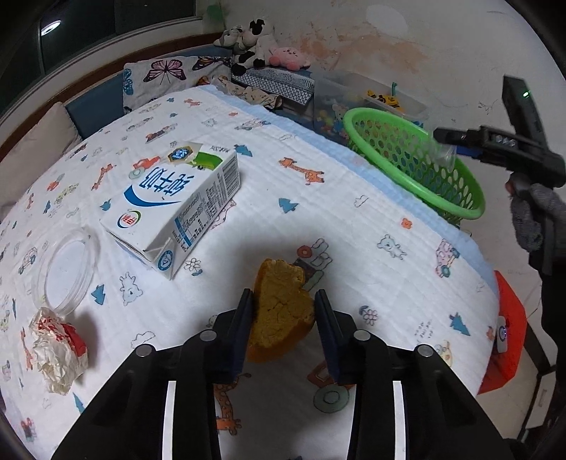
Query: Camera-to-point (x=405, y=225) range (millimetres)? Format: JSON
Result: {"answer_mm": 187}
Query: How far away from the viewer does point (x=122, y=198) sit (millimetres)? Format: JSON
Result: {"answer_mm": 131}
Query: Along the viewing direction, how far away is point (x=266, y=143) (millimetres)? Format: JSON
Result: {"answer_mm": 241}
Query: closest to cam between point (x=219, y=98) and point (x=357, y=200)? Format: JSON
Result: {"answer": "point (x=357, y=200)"}
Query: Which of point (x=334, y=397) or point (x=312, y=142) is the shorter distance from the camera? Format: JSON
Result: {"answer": "point (x=334, y=397)"}
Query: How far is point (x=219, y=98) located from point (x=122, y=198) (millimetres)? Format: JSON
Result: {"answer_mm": 308}
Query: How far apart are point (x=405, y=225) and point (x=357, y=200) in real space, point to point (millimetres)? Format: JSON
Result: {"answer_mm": 54}
